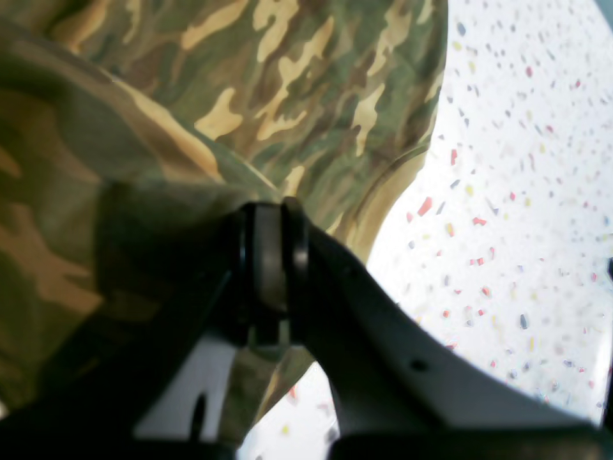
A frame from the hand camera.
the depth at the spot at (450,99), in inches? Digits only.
12.9
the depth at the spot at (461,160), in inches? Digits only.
13.1
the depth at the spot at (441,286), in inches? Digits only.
11.7
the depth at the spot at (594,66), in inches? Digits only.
21.1
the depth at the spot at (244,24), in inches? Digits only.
8.3
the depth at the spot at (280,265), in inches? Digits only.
3.6
